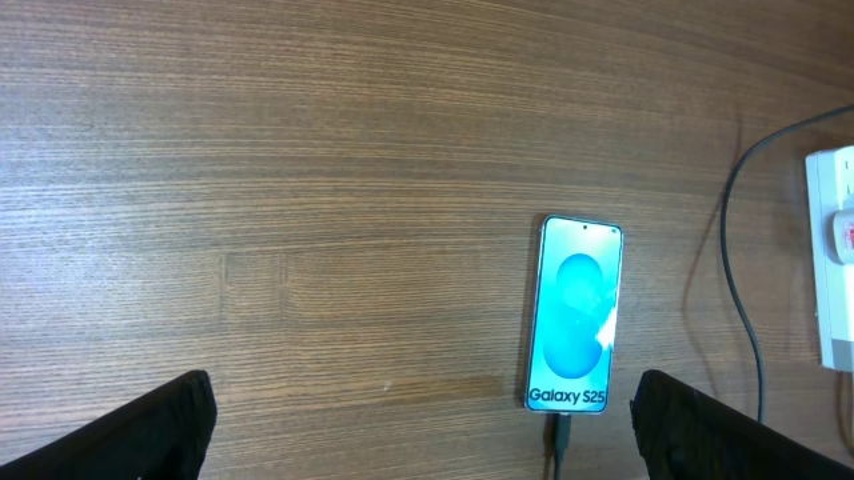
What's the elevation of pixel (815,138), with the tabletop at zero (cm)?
0.0 centimetres
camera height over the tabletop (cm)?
29.6 centimetres
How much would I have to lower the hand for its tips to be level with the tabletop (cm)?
20.3 centimetres
